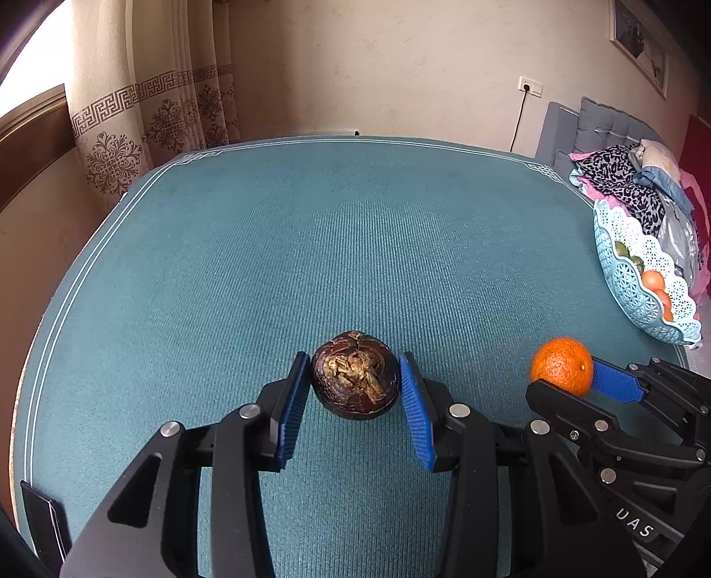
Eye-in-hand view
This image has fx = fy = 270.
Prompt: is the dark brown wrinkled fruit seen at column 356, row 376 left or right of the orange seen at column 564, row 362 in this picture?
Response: left

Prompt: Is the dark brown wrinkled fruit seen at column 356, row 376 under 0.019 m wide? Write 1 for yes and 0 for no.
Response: 0

